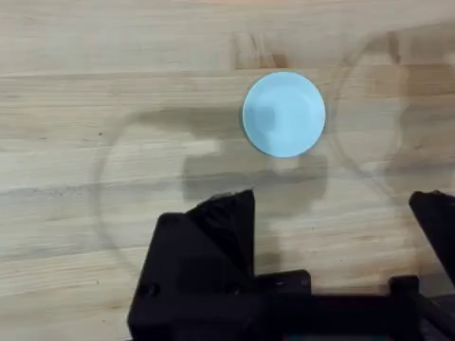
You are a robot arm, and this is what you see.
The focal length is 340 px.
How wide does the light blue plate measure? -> 11 cm, roughly.
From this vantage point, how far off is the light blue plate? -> Roughly 47 cm from the viewpoint.
